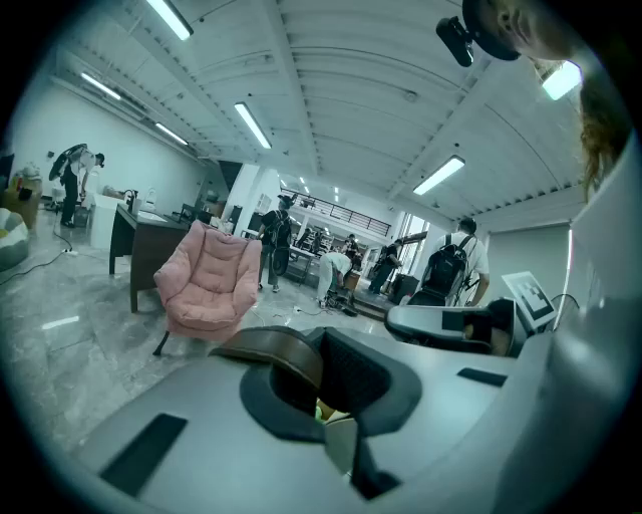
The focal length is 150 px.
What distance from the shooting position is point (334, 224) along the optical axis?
486.4 cm

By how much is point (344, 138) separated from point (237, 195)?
3.368 m

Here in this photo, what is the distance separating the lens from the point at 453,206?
2694mm

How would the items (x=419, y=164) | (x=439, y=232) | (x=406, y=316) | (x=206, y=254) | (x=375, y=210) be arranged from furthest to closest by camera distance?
1. (x=375, y=210)
2. (x=439, y=232)
3. (x=419, y=164)
4. (x=206, y=254)
5. (x=406, y=316)

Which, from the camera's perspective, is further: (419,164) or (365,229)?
(365,229)

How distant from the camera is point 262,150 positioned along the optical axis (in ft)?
11.036

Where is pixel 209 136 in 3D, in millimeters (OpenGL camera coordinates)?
(-3097, 3333, -2948)

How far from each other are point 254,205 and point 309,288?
8.865 ft

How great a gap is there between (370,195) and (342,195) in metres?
1.385

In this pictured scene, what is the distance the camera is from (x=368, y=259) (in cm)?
528.7

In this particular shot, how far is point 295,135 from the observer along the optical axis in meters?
2.456

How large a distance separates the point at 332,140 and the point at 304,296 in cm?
296.4

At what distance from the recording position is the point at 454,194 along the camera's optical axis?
7.577ft

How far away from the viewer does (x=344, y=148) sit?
2.447 metres

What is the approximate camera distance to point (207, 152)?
12.177 ft

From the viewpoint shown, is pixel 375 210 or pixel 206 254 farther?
pixel 375 210

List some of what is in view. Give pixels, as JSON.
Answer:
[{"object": "brown strap", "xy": [272, 346]}]

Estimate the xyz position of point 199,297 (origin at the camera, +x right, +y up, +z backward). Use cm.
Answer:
(-82.6, -28.3, -84.6)
